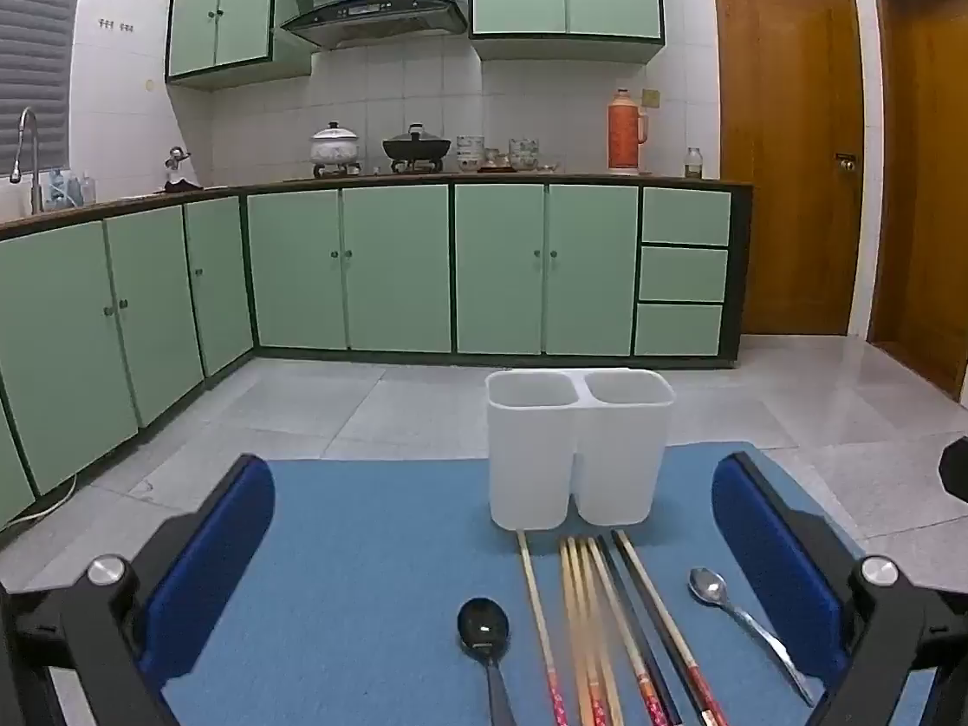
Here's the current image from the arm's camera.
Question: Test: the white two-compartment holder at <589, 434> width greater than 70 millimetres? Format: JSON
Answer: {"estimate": true}

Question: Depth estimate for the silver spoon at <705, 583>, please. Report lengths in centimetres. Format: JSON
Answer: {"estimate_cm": 34.4}

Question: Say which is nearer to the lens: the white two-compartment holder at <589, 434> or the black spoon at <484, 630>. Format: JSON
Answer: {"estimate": "black spoon"}

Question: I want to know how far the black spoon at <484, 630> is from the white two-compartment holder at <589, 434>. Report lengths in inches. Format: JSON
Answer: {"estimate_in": 6.7}

